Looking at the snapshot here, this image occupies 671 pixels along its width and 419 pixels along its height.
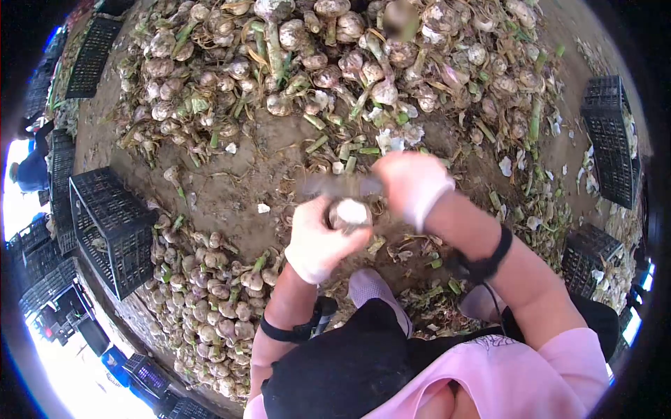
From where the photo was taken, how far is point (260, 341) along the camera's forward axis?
259 mm

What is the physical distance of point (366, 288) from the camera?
45.3 cm

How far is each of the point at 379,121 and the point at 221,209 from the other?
0.42 metres

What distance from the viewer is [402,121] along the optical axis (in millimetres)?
371

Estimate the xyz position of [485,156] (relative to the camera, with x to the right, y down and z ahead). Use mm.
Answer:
(338, -120, 376)

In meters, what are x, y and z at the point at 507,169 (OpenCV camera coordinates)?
(0.411, -0.095, 0.372)

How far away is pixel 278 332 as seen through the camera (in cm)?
25.3

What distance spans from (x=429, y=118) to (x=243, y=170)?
0.42 m

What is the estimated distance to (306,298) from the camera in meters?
0.26

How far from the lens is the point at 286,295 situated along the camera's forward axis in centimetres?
24.4

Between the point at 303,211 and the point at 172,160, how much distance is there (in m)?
0.50

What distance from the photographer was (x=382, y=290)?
0.45m

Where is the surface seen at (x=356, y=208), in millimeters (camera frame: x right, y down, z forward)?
(26, -2, 235)

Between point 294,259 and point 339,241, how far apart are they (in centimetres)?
6.0

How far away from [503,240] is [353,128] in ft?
1.11

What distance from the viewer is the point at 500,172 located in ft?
1.26

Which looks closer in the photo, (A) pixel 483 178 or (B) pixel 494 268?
(B) pixel 494 268

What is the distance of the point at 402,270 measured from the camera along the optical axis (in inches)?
18.23

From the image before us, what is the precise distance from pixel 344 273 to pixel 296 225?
0.28m
